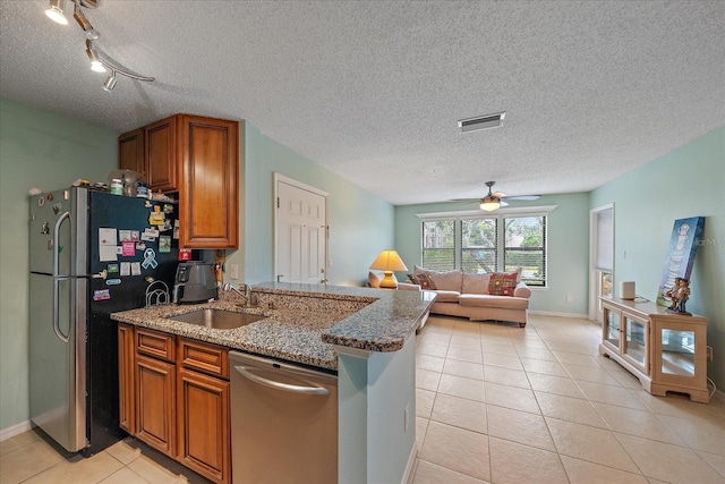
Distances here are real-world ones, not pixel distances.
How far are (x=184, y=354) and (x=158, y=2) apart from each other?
5.52 ft

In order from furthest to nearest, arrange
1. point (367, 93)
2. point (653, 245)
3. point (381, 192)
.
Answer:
point (381, 192)
point (653, 245)
point (367, 93)

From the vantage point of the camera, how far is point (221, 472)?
1.38 meters

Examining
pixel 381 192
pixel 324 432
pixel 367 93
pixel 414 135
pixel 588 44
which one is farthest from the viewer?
pixel 381 192

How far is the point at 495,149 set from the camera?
2781mm

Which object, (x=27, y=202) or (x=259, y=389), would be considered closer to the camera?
(x=259, y=389)

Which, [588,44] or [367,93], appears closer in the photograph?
[588,44]

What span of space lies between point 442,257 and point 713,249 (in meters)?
4.03

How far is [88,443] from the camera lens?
5.53 ft

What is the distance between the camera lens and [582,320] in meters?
4.81

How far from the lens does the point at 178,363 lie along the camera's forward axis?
5.04 feet

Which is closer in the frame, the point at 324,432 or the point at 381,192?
the point at 324,432

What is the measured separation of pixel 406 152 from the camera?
2.90 metres

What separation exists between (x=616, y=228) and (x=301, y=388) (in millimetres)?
4923

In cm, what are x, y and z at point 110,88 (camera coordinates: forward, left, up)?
(141, 132, 80)

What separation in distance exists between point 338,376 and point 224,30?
1.64m

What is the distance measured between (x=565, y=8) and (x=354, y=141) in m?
1.73

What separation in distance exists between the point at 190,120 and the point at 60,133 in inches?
39.0

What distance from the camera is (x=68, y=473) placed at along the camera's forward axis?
62.2 inches

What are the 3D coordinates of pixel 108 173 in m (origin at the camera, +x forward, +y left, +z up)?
(2.35, 2.22, 0.59)

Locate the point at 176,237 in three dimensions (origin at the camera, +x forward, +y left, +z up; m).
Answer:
(2.11, 1.46, 0.04)

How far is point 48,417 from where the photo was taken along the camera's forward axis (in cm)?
180

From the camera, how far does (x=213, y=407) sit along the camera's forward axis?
4.61 feet
